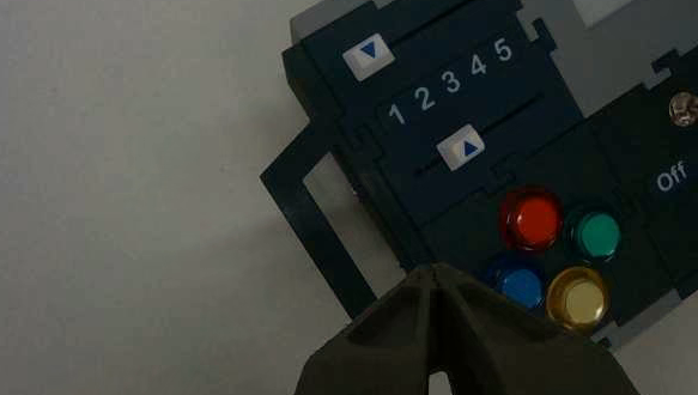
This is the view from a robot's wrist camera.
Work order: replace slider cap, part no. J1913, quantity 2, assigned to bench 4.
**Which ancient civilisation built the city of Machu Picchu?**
Machu Picchu was built by the Inca civilisation, in the 15th century.

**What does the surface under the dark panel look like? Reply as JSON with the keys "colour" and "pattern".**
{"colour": "pale grey", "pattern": "plain"}

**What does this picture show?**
A dark gripper is over a black control panel with coloured buttons, sliding controls and a handle, resting on a pale surface.

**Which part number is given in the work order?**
J1913

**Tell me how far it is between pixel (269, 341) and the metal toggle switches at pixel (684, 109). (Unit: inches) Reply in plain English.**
Straight line: 10.4 inches.

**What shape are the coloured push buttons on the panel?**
Round

